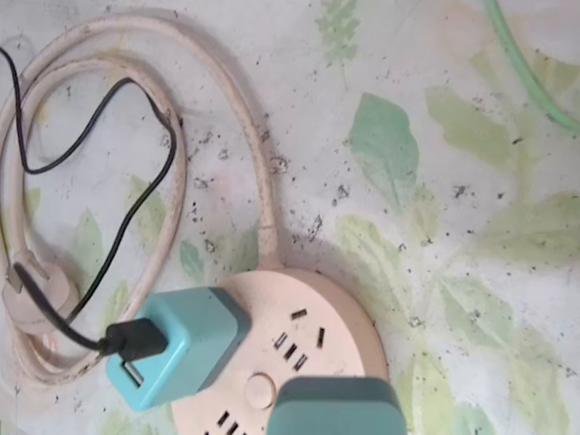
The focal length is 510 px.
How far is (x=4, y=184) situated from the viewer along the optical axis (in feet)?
1.15

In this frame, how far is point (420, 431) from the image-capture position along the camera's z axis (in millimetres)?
217

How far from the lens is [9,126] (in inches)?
13.77

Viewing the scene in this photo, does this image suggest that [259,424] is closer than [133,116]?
Yes

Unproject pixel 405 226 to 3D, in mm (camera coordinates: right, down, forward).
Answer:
(53, 5, 227)

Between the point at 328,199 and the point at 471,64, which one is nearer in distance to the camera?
the point at 471,64

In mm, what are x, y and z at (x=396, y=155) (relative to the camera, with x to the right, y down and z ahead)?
(50, -26, 231)

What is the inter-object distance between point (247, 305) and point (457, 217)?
100 mm

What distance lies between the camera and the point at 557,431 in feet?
0.63

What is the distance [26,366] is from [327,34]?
25.0cm

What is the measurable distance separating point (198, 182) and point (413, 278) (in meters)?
0.13

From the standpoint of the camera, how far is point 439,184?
220 mm

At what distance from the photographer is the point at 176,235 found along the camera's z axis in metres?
0.29

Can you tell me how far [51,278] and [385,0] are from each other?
0.760 feet

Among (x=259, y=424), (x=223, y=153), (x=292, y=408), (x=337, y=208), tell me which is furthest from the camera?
(x=223, y=153)

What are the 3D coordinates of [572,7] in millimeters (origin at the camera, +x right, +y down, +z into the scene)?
(117, -80, 200)

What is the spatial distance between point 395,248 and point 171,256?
12.8 cm

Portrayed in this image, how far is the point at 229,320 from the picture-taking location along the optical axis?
0.21m

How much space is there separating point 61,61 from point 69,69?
2.6cm

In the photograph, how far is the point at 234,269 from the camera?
26.7 centimetres

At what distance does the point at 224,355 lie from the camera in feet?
0.72

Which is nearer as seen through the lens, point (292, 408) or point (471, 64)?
point (292, 408)

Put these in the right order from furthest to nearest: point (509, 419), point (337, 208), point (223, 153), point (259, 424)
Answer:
1. point (223, 153)
2. point (337, 208)
3. point (259, 424)
4. point (509, 419)
